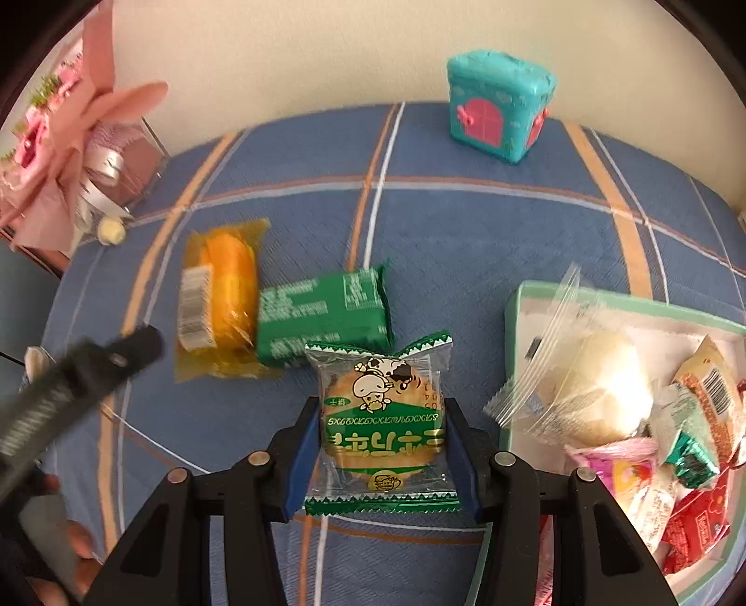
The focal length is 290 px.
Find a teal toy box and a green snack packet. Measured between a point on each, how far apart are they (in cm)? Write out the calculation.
Teal toy box: pixel (501, 95), depth: about 14.4 cm
Green snack packet: pixel (338, 308), depth: about 14.7 cm
Gap across the image: about 19.4 cm
Depth gap = 14.7 - 14.4 = 0.3 cm
Straight-line distance = sqrt(gap across the image^2 + depth gap^2) = sqrt(19.4^2 + 0.3^2) = 19.4 cm
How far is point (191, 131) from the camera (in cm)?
30.5
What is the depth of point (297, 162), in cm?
22.9
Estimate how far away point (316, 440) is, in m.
0.100
